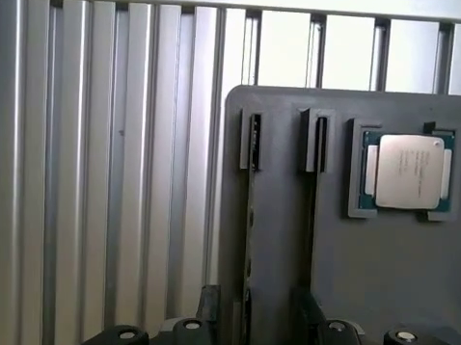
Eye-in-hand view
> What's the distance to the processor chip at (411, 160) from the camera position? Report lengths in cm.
Maybe 21.5 centimetres.
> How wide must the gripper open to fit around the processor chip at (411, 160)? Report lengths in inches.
1.5 inches or so.
